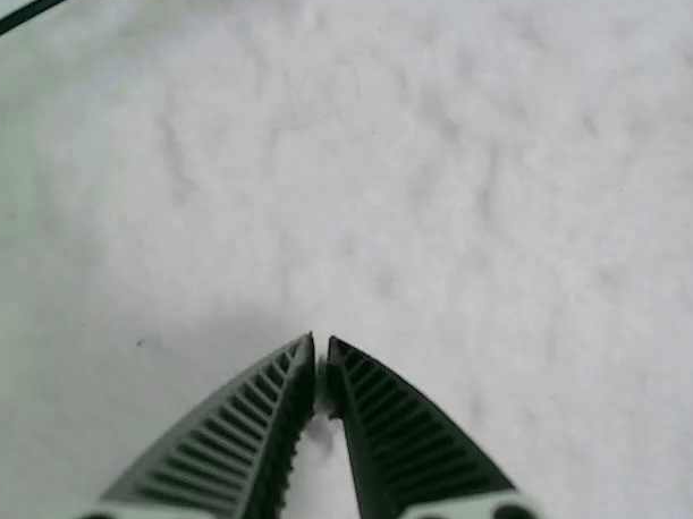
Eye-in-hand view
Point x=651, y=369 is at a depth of 0.136 meters.
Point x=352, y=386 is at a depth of 0.105 meters.
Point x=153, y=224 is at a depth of 0.146 meters.
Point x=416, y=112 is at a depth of 0.150 meters.
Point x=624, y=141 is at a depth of 0.148 meters.
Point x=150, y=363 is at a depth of 0.139 meters.
